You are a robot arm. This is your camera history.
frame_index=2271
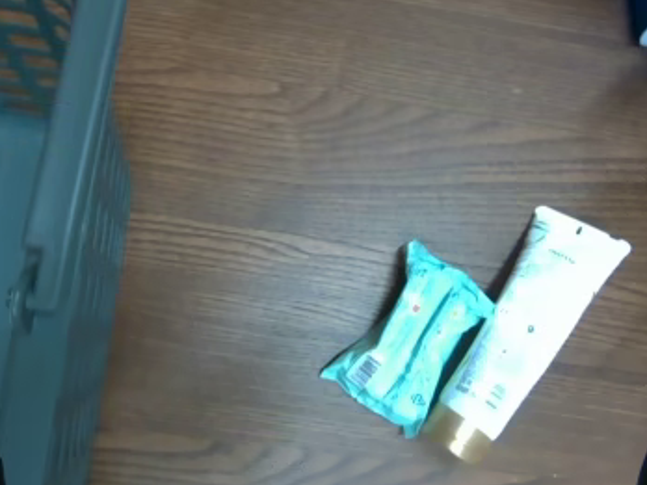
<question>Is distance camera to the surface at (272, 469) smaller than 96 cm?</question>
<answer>Yes.</answer>
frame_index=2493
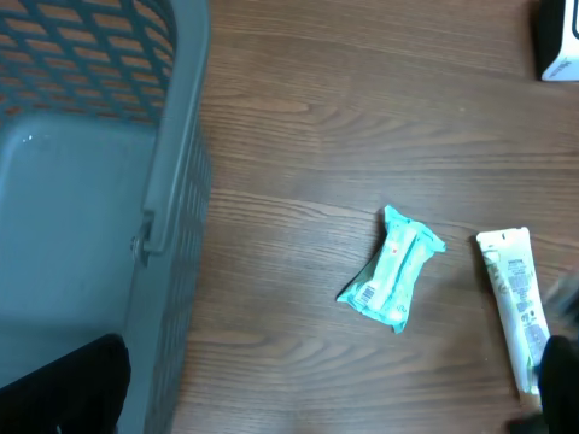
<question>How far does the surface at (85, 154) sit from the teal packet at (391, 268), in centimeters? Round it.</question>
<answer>38 cm.</answer>
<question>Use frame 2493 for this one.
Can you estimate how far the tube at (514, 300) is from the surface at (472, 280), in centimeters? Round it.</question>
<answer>5 cm.</answer>
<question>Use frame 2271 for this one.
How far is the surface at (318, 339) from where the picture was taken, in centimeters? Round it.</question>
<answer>47 cm.</answer>
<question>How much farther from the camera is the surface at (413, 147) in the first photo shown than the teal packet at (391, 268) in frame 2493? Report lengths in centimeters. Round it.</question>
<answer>7 cm.</answer>
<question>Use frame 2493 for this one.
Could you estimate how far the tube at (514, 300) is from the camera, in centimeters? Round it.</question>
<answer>43 cm.</answer>
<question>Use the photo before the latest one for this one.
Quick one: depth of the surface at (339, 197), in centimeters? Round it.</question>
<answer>49 cm.</answer>
